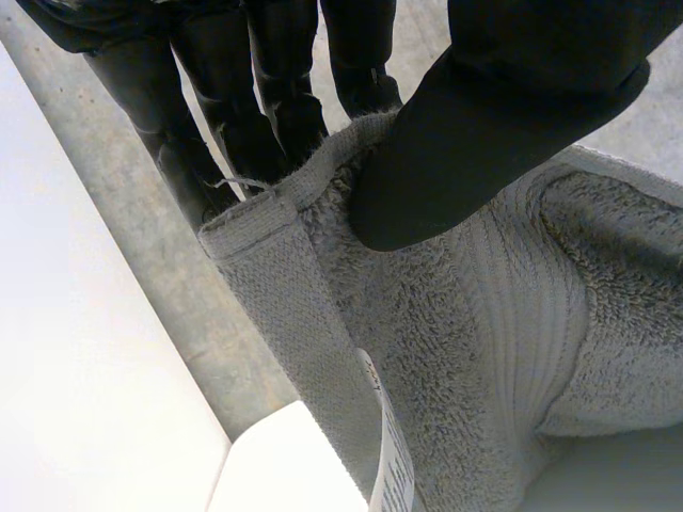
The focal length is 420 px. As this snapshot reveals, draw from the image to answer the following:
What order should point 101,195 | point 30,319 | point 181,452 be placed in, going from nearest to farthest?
point 30,319 < point 181,452 < point 101,195

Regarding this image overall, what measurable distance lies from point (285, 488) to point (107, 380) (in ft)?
0.73

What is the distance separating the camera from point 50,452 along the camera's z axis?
0.32 metres

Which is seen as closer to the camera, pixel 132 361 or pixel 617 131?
pixel 132 361

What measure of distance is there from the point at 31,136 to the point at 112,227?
15.2 centimetres

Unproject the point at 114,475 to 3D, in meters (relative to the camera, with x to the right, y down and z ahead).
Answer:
(-0.206, 0.195, 0.375)

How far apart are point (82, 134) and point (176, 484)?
0.50 meters

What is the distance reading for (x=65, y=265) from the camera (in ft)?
1.51

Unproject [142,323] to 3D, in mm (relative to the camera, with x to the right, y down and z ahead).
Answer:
(-268, 86, 560)

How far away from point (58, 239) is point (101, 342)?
12.9 centimetres

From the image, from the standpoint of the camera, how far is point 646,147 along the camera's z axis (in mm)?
679

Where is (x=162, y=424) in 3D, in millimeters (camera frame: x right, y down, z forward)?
(-211, 193, 489)

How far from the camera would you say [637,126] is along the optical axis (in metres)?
0.68

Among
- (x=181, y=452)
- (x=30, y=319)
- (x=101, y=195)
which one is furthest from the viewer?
(x=101, y=195)

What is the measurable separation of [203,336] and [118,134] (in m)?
0.33

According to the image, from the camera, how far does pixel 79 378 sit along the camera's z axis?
15.49 inches

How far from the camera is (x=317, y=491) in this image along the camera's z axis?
42.7 cm

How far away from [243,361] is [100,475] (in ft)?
0.97

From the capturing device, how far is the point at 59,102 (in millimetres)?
603

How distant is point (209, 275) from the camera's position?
0.64 m

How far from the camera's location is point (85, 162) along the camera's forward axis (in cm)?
61.0

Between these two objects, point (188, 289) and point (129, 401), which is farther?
point (188, 289)

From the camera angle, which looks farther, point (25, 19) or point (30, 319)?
point (25, 19)
